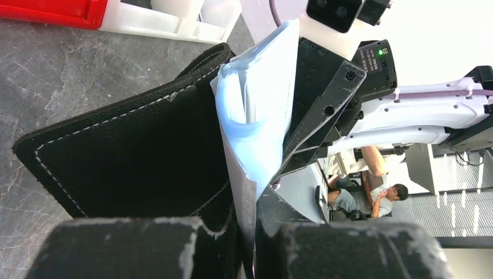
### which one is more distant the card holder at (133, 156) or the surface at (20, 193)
The surface at (20, 193)

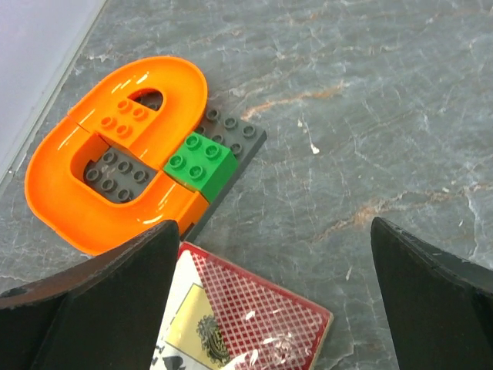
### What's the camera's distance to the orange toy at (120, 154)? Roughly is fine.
10 inches

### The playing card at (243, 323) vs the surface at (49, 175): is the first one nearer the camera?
Yes

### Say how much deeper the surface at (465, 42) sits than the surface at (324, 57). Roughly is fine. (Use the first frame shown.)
15 inches

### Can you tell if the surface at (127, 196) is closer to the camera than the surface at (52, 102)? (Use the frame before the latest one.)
Yes

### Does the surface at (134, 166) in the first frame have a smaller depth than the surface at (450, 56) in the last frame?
Yes

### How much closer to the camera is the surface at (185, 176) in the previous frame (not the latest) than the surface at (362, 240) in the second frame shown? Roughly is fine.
3 inches

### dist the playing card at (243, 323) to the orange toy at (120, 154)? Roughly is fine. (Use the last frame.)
6 inches

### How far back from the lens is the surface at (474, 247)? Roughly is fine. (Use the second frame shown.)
7 inches

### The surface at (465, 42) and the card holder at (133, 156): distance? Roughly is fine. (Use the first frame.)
31 inches

